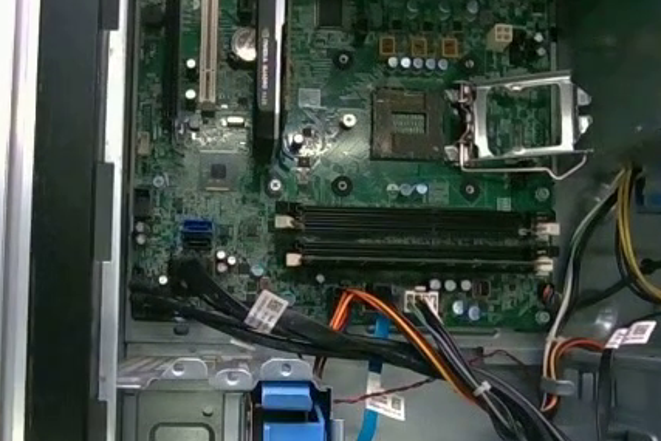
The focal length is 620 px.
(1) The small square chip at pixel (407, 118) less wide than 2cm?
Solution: No.
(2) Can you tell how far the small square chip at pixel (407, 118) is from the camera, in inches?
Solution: Around 14in.
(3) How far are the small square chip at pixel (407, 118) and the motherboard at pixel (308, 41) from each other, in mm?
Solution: Around 74mm.
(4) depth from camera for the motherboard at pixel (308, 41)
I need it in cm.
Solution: Around 36cm.
